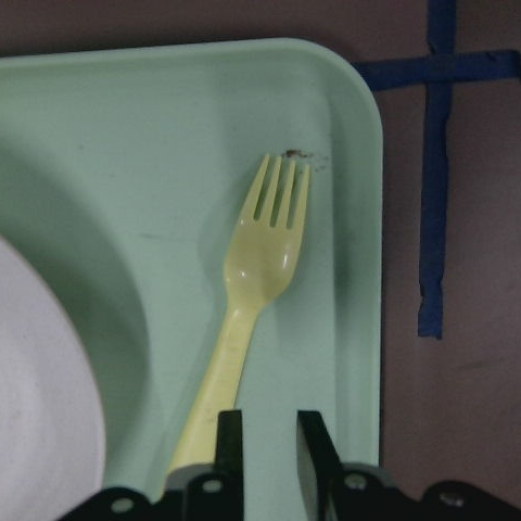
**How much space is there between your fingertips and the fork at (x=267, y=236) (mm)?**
roughly 71 millimetres

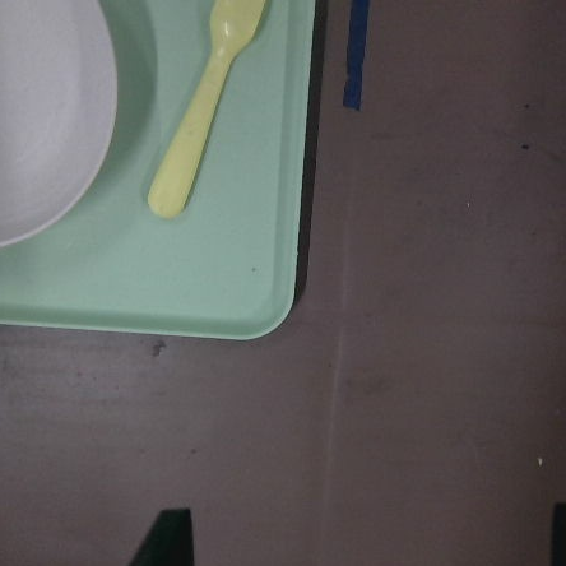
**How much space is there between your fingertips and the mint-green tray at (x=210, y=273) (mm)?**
roughly 247 millimetres

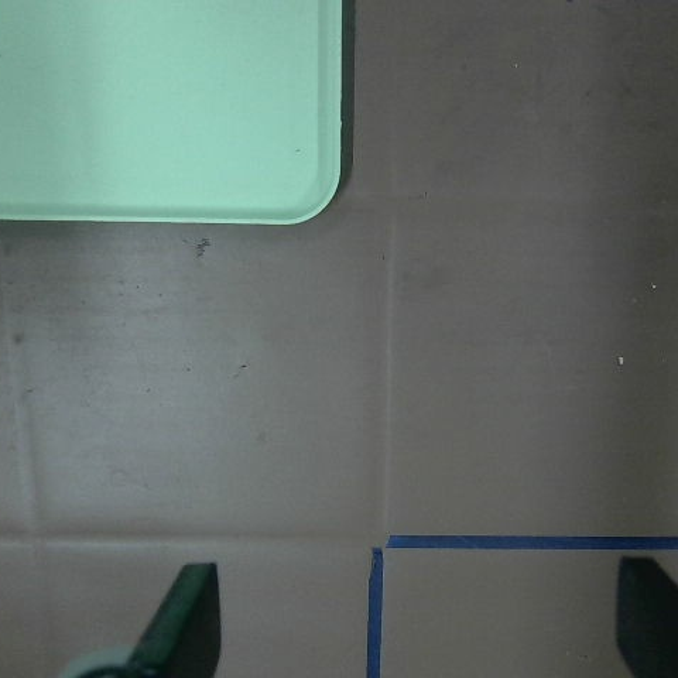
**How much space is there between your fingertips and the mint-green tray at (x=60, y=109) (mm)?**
roughly 365 millimetres

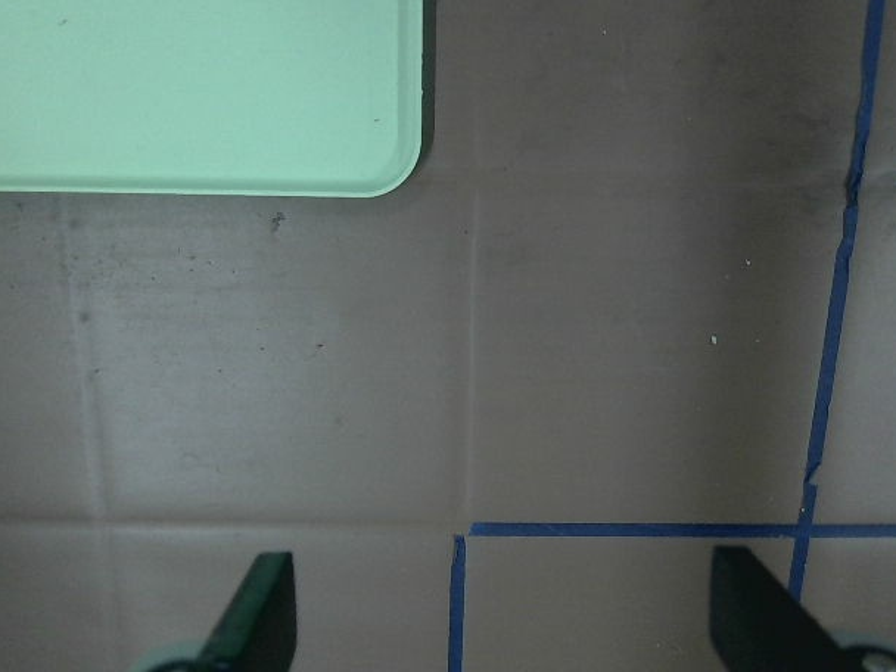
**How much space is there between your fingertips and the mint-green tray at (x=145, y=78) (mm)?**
roughly 360 millimetres

